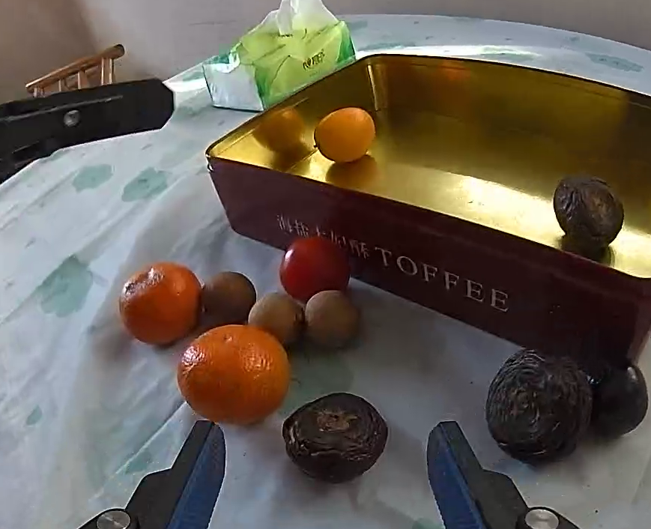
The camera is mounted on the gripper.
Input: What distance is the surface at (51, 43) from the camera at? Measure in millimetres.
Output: 2197 mm.
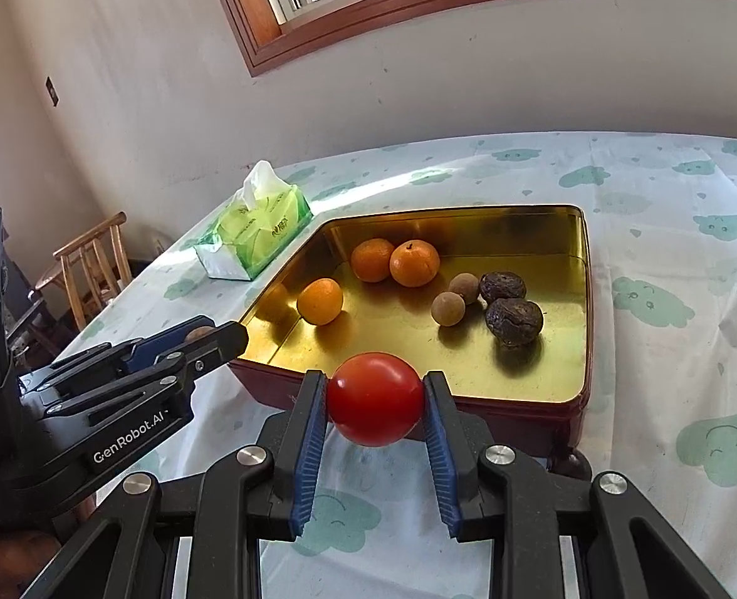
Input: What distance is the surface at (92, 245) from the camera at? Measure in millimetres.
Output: 1104 mm.
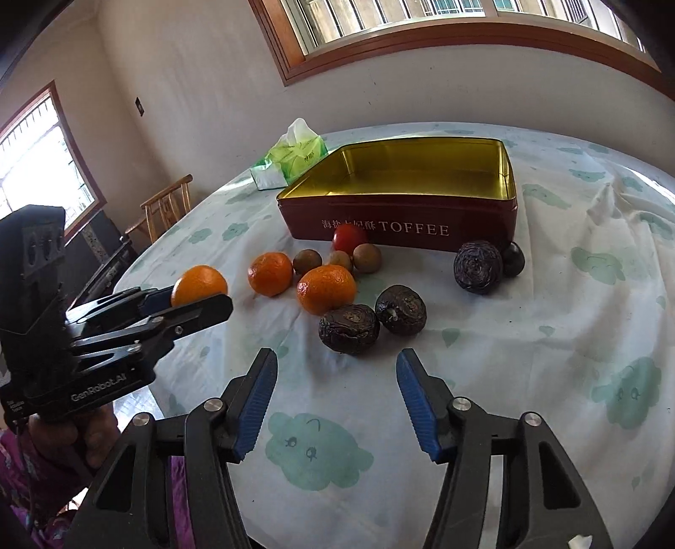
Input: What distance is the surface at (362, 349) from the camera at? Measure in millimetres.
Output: 151 mm.
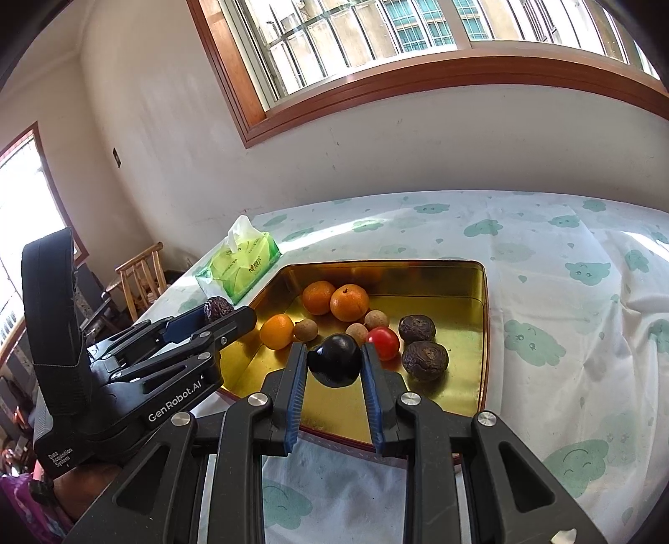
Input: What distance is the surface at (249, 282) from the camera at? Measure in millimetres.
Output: 401 mm.
